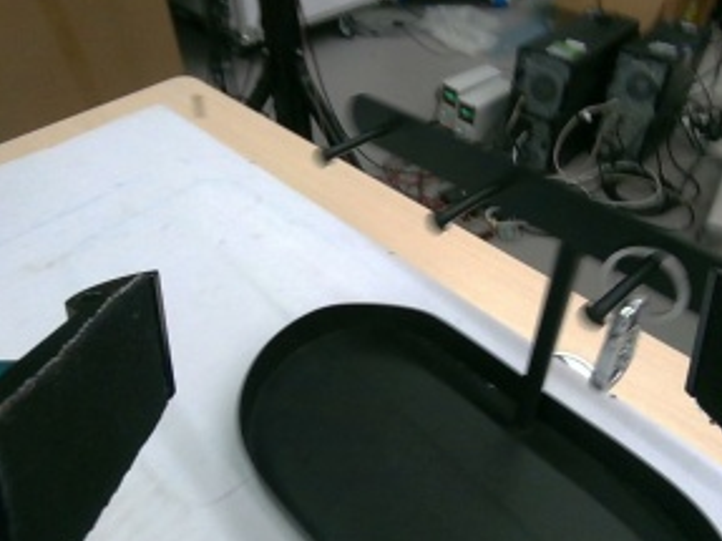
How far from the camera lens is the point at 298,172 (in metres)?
0.567

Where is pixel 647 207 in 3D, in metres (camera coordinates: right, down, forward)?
(0.798, -0.175, 1.501)

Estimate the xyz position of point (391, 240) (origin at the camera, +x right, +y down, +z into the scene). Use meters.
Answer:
(0.027, -0.027, 0.484)

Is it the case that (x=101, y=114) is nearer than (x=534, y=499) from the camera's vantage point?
No

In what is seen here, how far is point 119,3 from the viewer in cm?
179.4

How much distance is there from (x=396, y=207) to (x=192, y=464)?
0.951 ft

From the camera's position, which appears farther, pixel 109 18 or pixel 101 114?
pixel 109 18

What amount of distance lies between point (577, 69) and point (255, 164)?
3.762 ft

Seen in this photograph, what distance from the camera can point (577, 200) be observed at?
206 millimetres

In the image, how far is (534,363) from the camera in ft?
0.950

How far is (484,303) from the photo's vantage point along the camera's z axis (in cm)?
42.8

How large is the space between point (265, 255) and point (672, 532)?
1.118ft

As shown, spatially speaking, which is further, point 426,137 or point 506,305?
point 506,305

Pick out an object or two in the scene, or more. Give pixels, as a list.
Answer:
- silver clip (620, 343)

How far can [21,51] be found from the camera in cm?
169.8

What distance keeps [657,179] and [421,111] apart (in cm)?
82.1

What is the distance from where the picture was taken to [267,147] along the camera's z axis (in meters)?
0.605

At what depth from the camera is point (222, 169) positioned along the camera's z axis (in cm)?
55.9
